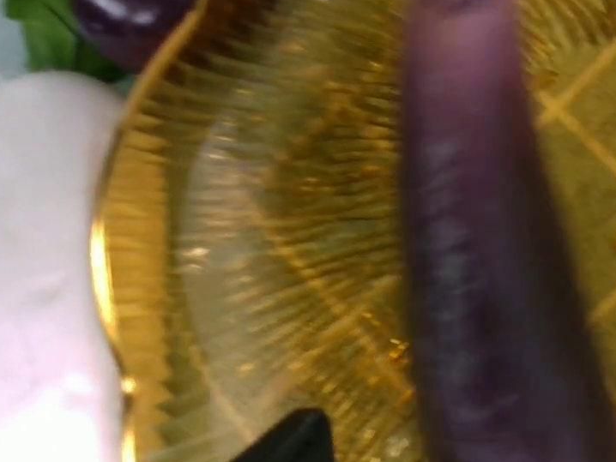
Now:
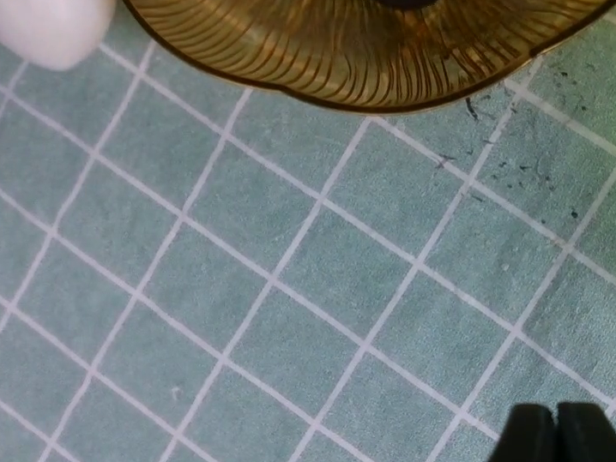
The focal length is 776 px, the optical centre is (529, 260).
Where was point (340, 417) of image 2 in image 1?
out of view
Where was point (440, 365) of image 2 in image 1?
out of view
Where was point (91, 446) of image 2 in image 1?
out of view
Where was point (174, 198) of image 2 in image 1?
out of view
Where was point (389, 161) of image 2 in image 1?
out of view
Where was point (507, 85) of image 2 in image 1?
out of view
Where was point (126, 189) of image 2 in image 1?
out of view
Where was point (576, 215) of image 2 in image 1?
out of view
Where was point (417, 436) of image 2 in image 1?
out of view
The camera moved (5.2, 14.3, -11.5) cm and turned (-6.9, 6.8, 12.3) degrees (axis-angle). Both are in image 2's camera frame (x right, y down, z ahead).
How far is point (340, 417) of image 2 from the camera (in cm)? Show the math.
In image 1: out of view, so can't triangulate
Depth ≈ 31.9 cm
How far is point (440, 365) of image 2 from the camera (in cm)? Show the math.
In image 1: out of view, so can't triangulate
Depth ≈ 31.0 cm
